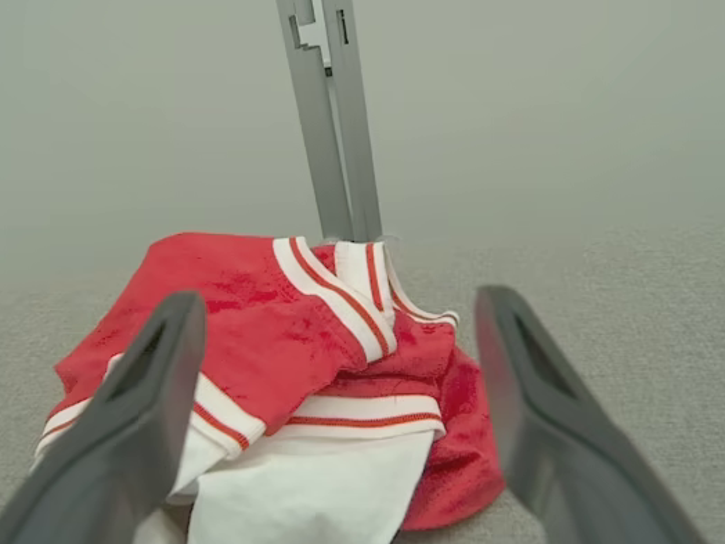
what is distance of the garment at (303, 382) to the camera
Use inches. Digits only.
10.1
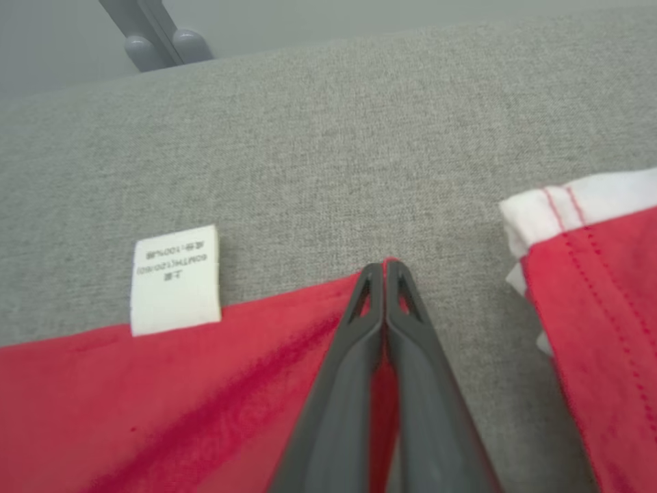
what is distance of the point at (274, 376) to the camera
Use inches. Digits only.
4.0
